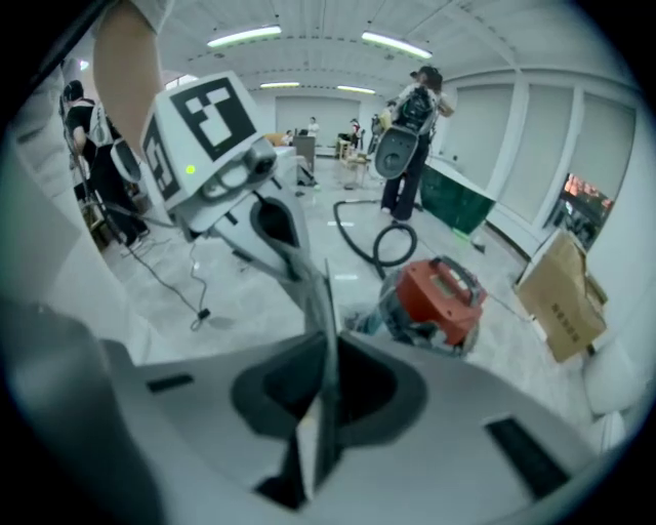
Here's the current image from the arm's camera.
Prompt: From the camera's point of view, which is nearer: the spot at x=286, y=125 or the spot at x=265, y=144?
Response: the spot at x=265, y=144

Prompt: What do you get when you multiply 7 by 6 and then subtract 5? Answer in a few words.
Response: The result is 37.

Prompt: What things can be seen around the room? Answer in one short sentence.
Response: There is a red machine, a dark hose, a cardboard box, a green panel, a white device with black-and-white markers, and some people.

Prompt: How far away does the spot at x=275, y=272 sit from the point where this was shot, in cm?
Response: ~15.2 centimeters

Prompt: Which is the far one, the person near x=403, y=189 or the spot near x=437, y=296?
Response: the person

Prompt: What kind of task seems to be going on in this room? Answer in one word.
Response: Cleaning

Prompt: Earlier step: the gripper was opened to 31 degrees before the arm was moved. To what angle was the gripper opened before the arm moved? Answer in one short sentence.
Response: The gripper was opened to 31 degrees.

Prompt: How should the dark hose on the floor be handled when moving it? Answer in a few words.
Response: Lift it gently without kinking it.

Prompt: Between the spot at x=321, y=123 and the spot at x=334, y=256, what's closest to the camera?
Response: the spot at x=334, y=256

